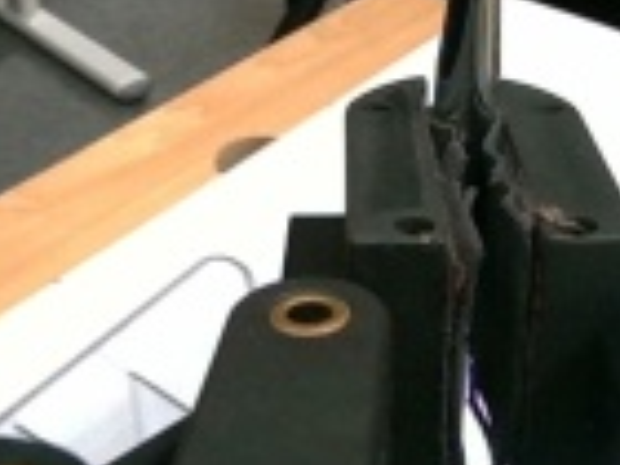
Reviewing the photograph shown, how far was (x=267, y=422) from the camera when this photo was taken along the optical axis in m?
0.06

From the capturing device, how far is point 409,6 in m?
0.71

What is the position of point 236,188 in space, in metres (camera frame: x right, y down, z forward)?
(-0.038, -0.025, 0.519)

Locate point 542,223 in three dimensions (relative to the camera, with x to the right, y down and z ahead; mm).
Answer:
(19, -1, 79)

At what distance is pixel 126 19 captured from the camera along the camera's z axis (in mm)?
1923

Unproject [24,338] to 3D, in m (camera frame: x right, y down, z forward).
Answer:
(-0.125, 0.045, 0.437)

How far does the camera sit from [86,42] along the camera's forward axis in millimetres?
1760

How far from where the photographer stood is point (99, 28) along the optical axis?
190.1cm

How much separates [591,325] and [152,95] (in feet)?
5.54

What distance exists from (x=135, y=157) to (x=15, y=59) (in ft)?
4.47

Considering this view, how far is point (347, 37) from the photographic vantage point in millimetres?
678

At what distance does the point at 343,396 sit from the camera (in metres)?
0.06

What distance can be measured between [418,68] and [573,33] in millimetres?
120

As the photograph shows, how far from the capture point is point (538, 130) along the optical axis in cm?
9.5

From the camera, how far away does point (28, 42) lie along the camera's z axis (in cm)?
187.3
